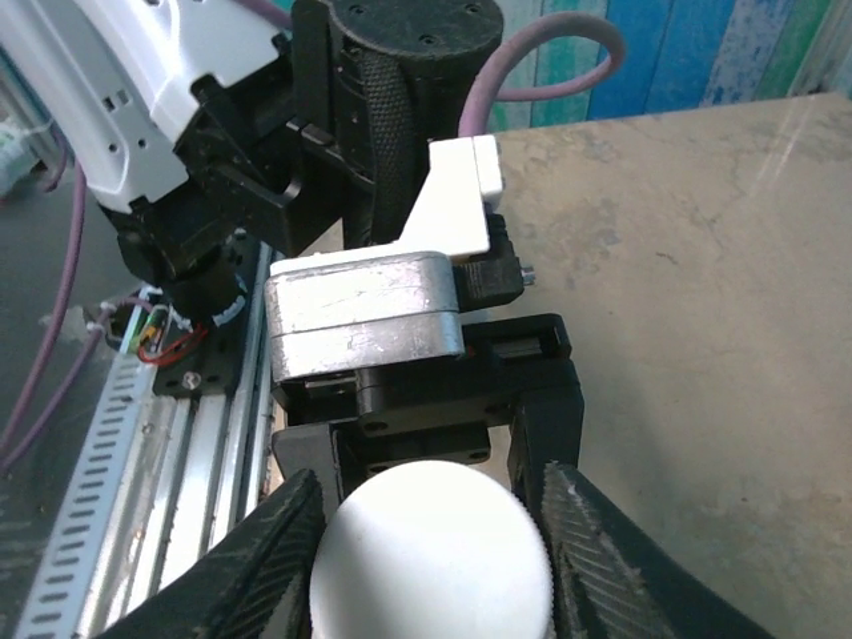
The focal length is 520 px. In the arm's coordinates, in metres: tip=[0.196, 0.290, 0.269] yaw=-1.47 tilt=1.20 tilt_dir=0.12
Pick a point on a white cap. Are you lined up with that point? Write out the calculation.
White cap: pixel (430, 553)
Spot straight below the gripper: (434, 494)
Offset right in the picture ≈ 0.000 m
Offset up in the picture ≈ -0.012 m
Picture right, in the arm's axes = (cos(yaw), sin(yaw)) = (cos(-1.47), sin(-1.47)) = (0.101, -0.995)
Picture up, in the arm's axes = (-sin(yaw), cos(yaw)) = (0.995, 0.101)
Move = offset right × picture right + offset up × picture up = 0.000 × (0.101, -0.995) + (-0.012) × (0.995, 0.101) = (-0.012, -0.001) m
Target = tip + move = (0.196, 0.290) + (-0.012, -0.001) = (0.184, 0.289) m
Length of the move = √((-0.012)² + (-0.001)²) = 0.012 m
Lined up (within 0.02 m)? 0.012 < 0.02, so yes
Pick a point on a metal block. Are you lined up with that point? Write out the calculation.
Metal block: pixel (386, 309)
Spot straight below the gripper: (434, 494)
Offset right in the picture ≈ -0.010 m
Offset up in the picture ≈ 0.033 m
Picture right, in the arm's axes = (cos(yaw), sin(yaw)) = (cos(-1.47), sin(-1.47)) = (0.101, -0.995)
Picture up, in the arm's axes = (-sin(yaw), cos(yaw)) = (0.995, 0.101)
Move = offset right × picture right + offset up × picture up = -0.010 × (0.101, -0.995) + 0.033 × (0.995, 0.101) = (0.032, 0.013) m
Target = tip + move = (0.196, 0.290) + (0.032, 0.013) = (0.228, 0.303) m
Length of the move = √(0.032² + 0.013²) = 0.035 m
Lined up (within 0.02 m)? 0.035 ≥ 0.02, so no
